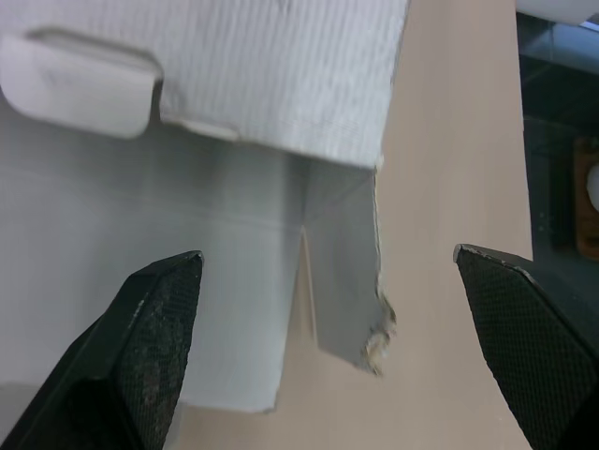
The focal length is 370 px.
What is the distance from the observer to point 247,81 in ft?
0.25

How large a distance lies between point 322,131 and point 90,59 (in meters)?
0.05

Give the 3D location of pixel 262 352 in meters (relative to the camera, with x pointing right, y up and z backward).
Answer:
(-0.017, -0.057, -0.164)

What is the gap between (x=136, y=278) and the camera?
0.07 m

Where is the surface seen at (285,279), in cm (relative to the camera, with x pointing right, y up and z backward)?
(-0.7, -2.6, -17.1)

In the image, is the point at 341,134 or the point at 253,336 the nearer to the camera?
the point at 341,134

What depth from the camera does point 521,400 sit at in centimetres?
7.2

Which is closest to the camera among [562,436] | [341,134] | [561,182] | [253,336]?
[562,436]

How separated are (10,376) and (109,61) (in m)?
0.13

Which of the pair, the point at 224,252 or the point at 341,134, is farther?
the point at 224,252

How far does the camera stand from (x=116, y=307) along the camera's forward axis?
0.07 m

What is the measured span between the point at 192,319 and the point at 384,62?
77mm

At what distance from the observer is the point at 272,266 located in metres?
0.17

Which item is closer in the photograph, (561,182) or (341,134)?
(341,134)

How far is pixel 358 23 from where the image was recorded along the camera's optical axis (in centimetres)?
8.1

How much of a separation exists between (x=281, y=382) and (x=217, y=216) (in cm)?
8.0

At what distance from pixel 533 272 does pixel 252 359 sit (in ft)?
0.40

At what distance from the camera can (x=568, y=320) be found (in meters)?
0.06

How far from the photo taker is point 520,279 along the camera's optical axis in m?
0.07

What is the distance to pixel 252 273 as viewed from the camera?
0.554ft

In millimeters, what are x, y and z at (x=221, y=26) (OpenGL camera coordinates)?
(-17, 41, -75)

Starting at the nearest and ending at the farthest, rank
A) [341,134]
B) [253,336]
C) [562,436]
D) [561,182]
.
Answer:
1. [562,436]
2. [341,134]
3. [253,336]
4. [561,182]
